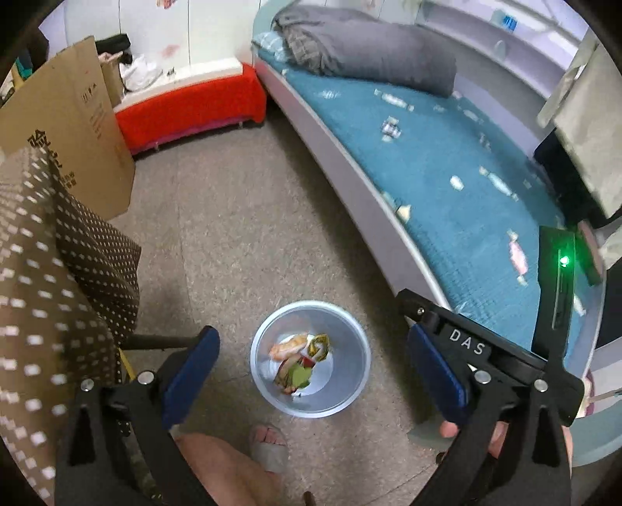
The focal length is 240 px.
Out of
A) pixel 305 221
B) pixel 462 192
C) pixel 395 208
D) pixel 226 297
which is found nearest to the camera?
pixel 395 208

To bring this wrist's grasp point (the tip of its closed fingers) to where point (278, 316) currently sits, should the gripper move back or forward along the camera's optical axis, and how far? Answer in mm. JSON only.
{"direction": "forward", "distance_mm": 364}

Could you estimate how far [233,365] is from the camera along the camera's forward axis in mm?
649

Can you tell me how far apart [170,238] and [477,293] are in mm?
977

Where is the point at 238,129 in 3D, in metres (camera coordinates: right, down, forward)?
(-0.419, -0.741, 1.172)

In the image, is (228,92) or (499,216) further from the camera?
(228,92)

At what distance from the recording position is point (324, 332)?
0.633 metres

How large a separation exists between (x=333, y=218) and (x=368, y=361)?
24.38 inches

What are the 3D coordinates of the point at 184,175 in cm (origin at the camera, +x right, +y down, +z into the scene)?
(-60.3, -40.0, 96.9)

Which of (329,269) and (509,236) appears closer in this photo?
(509,236)

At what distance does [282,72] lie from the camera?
2.536 ft

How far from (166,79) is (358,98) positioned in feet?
3.186

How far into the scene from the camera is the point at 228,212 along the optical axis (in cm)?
89.9

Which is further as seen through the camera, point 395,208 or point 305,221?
point 305,221

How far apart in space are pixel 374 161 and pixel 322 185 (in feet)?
1.760

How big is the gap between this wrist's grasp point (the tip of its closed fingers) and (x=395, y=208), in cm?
39.2

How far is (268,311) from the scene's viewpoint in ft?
2.439

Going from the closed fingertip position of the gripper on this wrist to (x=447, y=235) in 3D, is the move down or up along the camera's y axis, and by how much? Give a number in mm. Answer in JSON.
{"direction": "up", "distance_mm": 83}

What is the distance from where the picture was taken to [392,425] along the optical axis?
2.012ft

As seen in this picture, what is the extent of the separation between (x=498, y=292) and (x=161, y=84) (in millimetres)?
1490

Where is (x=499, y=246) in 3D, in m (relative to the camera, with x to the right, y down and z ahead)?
(0.440, -0.033, 0.433)

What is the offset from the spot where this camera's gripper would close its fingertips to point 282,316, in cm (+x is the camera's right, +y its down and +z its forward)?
(-6.3, 8.6, 37.4)

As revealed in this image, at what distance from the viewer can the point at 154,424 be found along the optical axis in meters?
0.044

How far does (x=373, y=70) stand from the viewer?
745 mm

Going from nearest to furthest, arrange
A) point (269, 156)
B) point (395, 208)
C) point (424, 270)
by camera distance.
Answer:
point (424, 270) → point (395, 208) → point (269, 156)

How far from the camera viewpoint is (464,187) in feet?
1.698

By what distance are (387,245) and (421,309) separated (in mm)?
365
